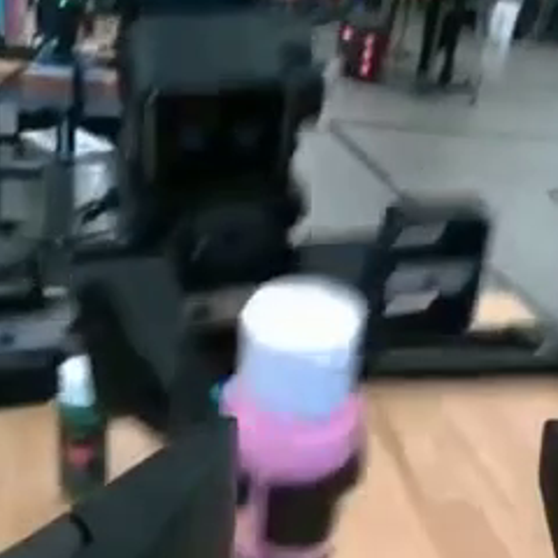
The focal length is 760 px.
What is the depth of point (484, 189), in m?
4.41
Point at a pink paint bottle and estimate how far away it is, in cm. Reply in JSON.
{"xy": [291, 401], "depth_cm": 16.8}
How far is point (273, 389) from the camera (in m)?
0.17
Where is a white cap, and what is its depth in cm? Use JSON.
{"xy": [301, 324], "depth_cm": 17.0}
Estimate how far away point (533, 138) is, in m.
5.58
